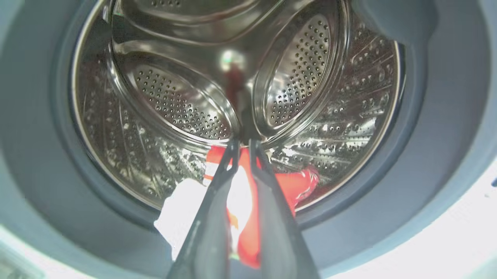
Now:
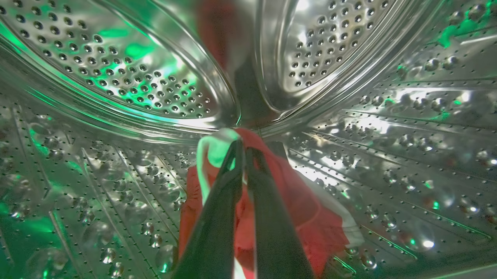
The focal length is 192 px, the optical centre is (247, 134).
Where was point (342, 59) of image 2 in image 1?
[298, 108]
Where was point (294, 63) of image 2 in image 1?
[273, 111]
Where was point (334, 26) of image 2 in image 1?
[291, 93]
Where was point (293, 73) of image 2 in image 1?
[273, 115]
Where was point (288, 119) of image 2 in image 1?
[271, 142]
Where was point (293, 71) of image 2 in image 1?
[273, 115]
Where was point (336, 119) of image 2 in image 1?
[296, 142]
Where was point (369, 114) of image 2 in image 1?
[314, 137]
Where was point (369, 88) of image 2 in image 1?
[313, 124]
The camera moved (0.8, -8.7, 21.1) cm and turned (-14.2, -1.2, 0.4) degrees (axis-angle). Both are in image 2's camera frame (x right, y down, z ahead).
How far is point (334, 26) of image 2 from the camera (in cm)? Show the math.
Match in image 1: (291, 93)
Lens distortion: small
Without the rotation = (291, 93) rotated by (14.2, 1.2, -0.4) degrees = (299, 39)
Shift in x = 299 − 334 = -35 px
Pixels from centre = 299 − 247 = 52 px
Depth = (focal length × move right − pixels from centre × move ahead) / shift = (192 × 0.8 − 52 × 21.1) / (-35) = (153.6 − 1097.2) / (-35) = -943.6 / (-35) = 27.0 cm
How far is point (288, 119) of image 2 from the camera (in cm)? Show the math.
Match in image 1: (271, 142)
Lens distortion: small
Without the rotation = (271, 142) rotated by (14.2, 1.2, -0.4) degrees = (276, 94)
Shift in y = 94 − 119 = -25 px
Pixels from centre = 94 − 134 = -40 px
Depth = (focal length × move down − pixels from centre × move ahead) / shift = (192 × (-8.7) − (-40) × 21.1) / (-25) = (-1670.4 − (-844)) / (-25) = -826.4 / (-25) = 33.1 cm
